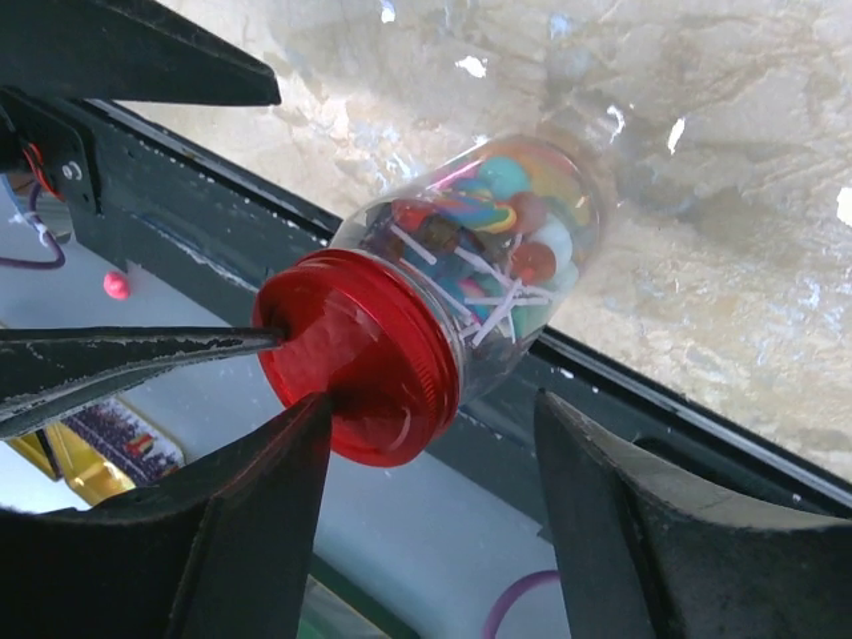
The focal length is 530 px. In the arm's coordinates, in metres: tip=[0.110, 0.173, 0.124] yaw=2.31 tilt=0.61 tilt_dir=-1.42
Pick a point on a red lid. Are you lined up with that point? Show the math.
Red lid: pixel (365, 342)
Where the gripper would land if lowered straight down: (431, 390)
Gap right in the picture: about -0.008 m
Gap up in the picture: about 0.024 m
Picture right, in the arm's axes = (cos(yaw), sin(yaw)) = (cos(2.31), sin(2.31)) = (-0.674, 0.739)
Picture up, in the arm's axes = (-sin(yaw), cos(yaw)) = (-0.739, -0.674)
Move = gap right * picture right + gap up * picture up = -0.008 * (-0.674, 0.739) + 0.024 * (-0.739, -0.674) = (-0.012, -0.022) m
New position = tip + move = (0.110, 0.173) + (-0.012, -0.022) = (0.098, 0.151) m
Length of the move = sqrt((-0.012)^2 + (-0.022)^2) = 0.025 m
Lined up (within 0.02 m)? 0.025 >= 0.02, so no
